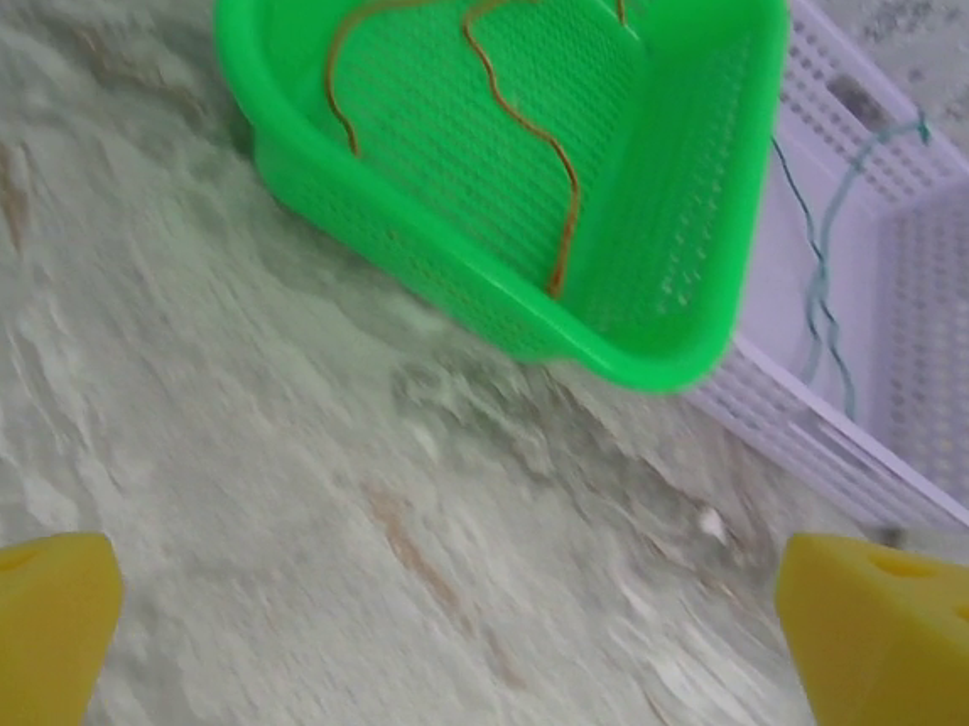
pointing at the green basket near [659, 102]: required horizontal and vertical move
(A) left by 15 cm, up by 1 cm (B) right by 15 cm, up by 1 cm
(B) right by 15 cm, up by 1 cm
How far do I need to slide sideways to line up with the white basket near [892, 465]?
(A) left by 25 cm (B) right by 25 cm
(B) right by 25 cm
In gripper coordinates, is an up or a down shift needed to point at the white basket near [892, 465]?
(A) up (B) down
(B) down
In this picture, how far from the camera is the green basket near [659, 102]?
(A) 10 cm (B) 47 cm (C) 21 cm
(B) 47 cm
